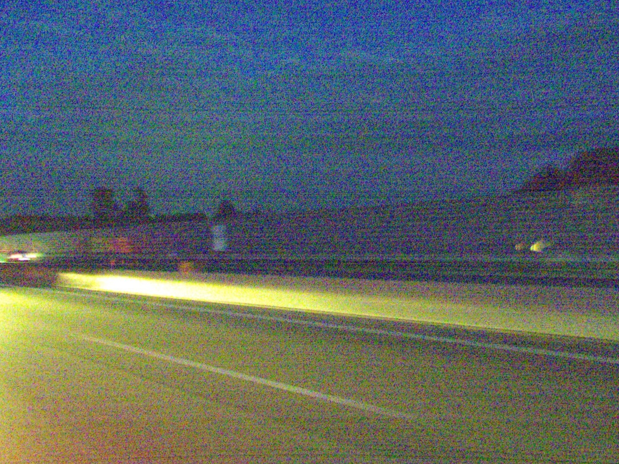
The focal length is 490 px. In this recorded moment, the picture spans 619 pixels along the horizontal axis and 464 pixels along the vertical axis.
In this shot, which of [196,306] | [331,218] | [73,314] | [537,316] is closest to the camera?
[537,316]

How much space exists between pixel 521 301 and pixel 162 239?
48.5 m

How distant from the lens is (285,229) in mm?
39825

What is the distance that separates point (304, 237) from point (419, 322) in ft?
94.8

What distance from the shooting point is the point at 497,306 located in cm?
864

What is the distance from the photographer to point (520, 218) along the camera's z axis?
27177 millimetres

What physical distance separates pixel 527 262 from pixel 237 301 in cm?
1929

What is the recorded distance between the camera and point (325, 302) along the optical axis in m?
11.3

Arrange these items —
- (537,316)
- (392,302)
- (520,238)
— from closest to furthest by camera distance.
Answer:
(537,316)
(392,302)
(520,238)

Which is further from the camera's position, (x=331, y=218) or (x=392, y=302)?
(x=331, y=218)

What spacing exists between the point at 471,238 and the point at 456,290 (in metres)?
21.1

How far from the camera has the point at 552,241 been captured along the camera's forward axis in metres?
26.1

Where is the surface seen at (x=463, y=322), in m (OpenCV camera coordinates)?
(2.82, 1.60, 8.93)

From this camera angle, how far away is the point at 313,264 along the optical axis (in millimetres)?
35880

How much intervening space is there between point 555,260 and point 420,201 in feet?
28.8

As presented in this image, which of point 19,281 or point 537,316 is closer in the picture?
point 537,316

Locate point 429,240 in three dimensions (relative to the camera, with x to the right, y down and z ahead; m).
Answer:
(7.57, 0.55, 31.05)

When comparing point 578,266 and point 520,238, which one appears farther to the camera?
point 520,238

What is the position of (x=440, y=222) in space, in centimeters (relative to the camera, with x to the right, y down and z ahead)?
(815, -57, 3048)

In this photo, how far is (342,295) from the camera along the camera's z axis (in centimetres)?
1103

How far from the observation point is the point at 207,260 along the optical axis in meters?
46.9

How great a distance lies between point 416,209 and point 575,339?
24287 millimetres

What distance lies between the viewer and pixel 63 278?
71.5 feet
